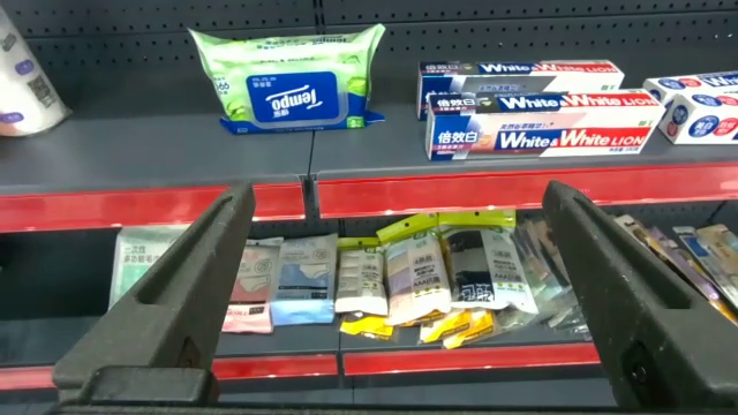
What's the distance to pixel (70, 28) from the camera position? about 556 millimeters
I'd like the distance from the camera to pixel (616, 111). about 378 millimeters
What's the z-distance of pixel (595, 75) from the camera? about 432 millimeters
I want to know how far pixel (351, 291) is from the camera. about 741 millimeters
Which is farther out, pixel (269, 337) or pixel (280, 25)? pixel (269, 337)
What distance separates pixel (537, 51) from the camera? about 600 millimeters
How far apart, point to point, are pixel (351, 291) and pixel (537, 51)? about 535 millimeters
